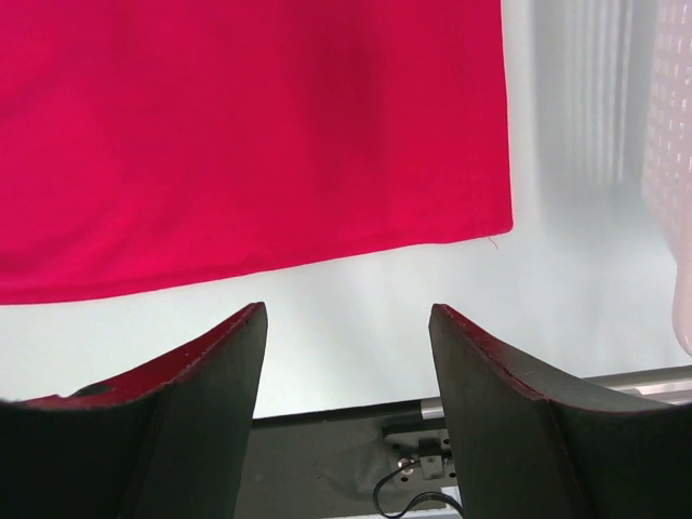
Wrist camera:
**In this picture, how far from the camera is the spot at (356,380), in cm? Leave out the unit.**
32.4

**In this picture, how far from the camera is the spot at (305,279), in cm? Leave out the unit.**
28.7

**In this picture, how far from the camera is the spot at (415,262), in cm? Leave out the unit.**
27.6

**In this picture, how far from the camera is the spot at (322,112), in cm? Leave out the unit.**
23.5

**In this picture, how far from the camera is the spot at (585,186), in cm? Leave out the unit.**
24.6

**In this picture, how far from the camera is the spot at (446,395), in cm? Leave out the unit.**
12.4

